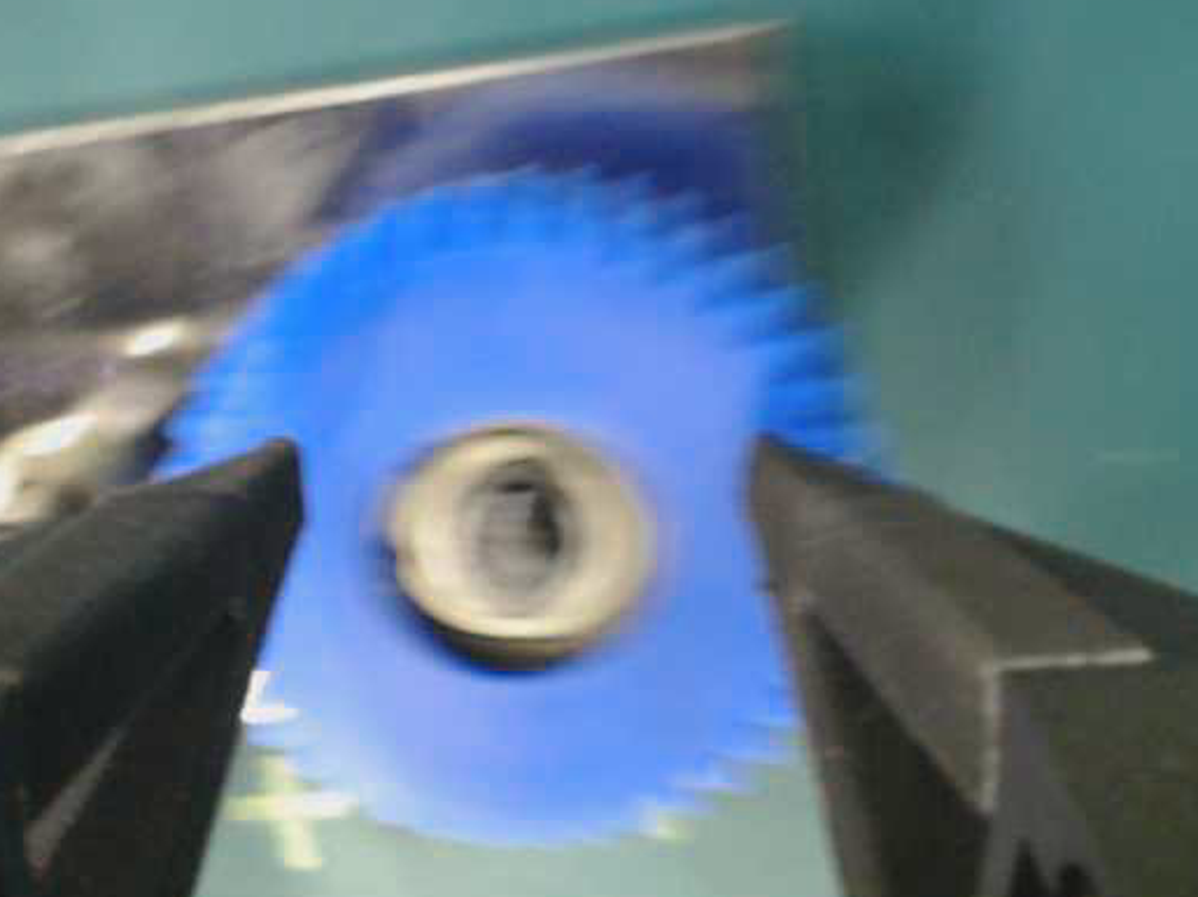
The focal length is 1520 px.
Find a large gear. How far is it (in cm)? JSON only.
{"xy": [579, 311], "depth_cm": 17.3}
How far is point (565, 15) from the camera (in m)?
0.225
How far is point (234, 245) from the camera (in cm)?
22.2
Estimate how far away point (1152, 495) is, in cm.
24.6
